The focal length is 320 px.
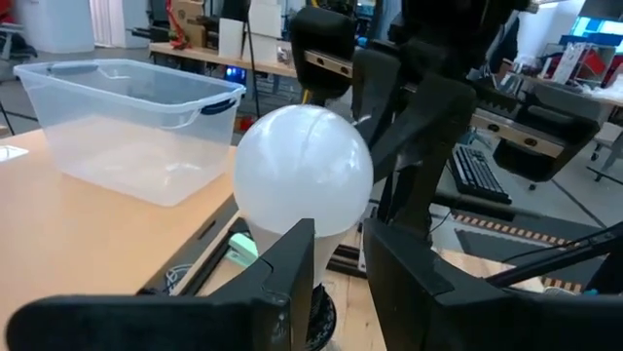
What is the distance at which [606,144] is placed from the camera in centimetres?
449.7

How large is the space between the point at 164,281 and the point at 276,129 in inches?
22.78

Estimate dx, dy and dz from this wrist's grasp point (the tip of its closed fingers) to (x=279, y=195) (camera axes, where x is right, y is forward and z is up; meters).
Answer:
(-0.024, 0.018, 0.012)

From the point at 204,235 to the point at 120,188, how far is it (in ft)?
0.82

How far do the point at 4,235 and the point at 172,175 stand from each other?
320 mm

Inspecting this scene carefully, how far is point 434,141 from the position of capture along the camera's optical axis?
21.1 centimetres

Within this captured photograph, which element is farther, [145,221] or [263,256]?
[145,221]

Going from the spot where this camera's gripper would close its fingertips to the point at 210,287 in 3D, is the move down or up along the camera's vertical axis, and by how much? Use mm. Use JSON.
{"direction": "down", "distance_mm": 189}

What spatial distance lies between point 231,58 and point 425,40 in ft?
7.25

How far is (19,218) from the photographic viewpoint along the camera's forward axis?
650mm

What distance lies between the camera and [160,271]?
59.1 centimetres

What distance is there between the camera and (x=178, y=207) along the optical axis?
0.77 m

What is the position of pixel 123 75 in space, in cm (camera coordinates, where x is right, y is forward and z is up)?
(-56.8, 92.8, 30.6)

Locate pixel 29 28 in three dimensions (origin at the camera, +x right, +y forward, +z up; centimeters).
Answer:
(-397.9, 437.1, 209.3)

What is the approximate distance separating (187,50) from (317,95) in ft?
7.82

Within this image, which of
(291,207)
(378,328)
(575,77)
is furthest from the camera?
(575,77)

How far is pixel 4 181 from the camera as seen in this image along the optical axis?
75.2 centimetres

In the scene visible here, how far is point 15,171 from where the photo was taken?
79.5cm

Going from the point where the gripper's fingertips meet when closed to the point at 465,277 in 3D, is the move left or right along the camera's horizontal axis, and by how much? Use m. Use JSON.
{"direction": "right", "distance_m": 0.022}

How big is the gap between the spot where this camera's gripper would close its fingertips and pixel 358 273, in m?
0.61

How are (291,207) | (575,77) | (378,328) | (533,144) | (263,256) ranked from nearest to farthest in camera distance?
(263,256) → (291,207) → (533,144) → (378,328) → (575,77)

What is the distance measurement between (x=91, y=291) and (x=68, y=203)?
11.76 inches

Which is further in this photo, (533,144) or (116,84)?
(116,84)

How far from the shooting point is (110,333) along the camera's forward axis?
0.118 feet

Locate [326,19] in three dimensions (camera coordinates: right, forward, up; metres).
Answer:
(0.009, 0.232, 0.117)

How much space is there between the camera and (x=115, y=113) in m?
0.65

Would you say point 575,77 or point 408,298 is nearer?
point 408,298
